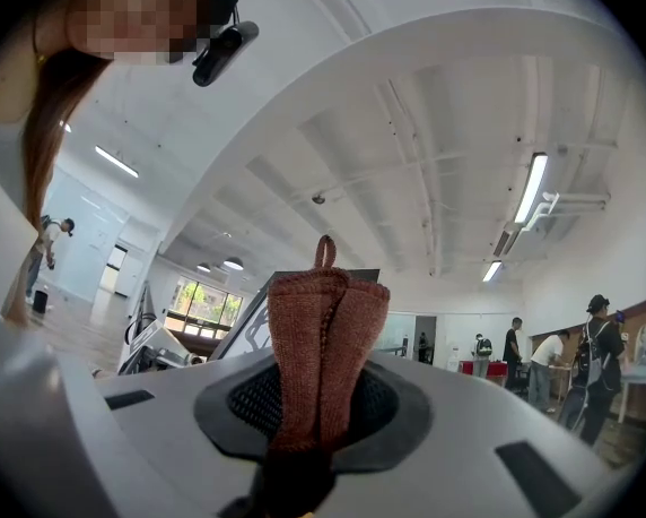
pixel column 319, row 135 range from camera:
7.7 ft.
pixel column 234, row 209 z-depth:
15.0 ft.
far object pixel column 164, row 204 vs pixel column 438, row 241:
Pixel column 164, row 204.
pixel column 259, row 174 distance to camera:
11.2 ft.
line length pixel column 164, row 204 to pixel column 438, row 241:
28.8 ft.
